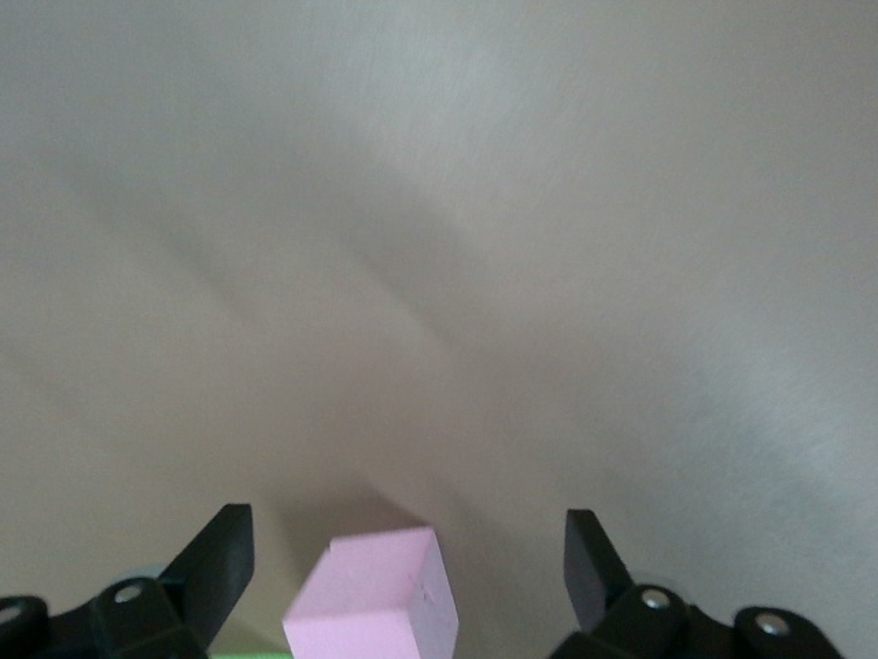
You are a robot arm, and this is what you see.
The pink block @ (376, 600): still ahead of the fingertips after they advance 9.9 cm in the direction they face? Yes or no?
No

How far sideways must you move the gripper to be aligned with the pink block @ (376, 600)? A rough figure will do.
Left by 2 cm

